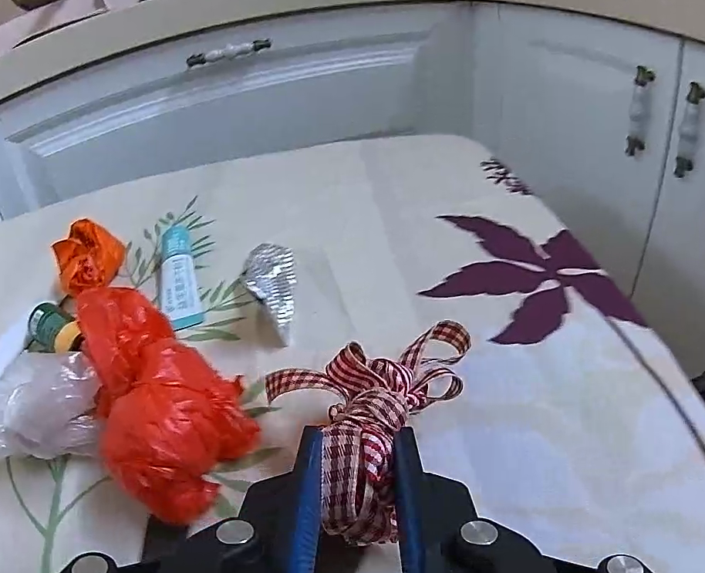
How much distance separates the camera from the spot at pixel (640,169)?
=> 20.6 in
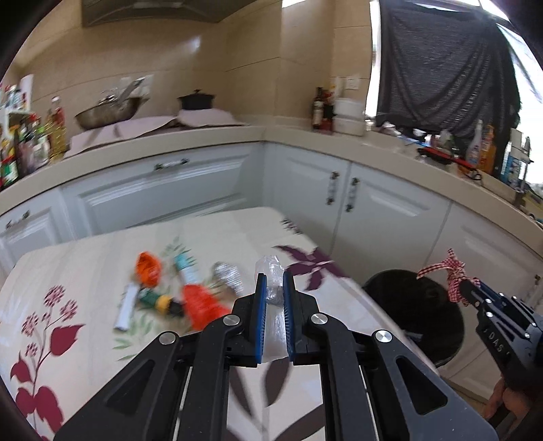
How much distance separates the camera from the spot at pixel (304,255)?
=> 14.2 in
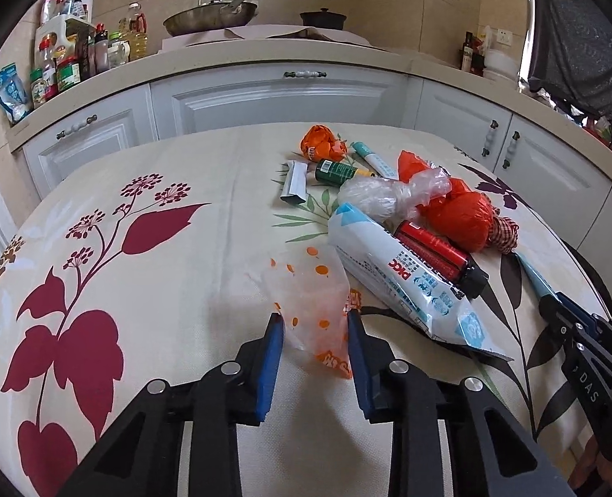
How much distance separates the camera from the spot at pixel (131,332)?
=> 4.6 in
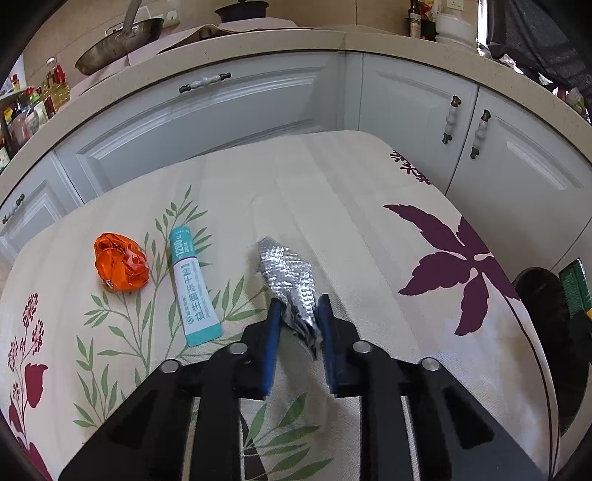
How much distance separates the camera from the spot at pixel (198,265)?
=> 5.7 in
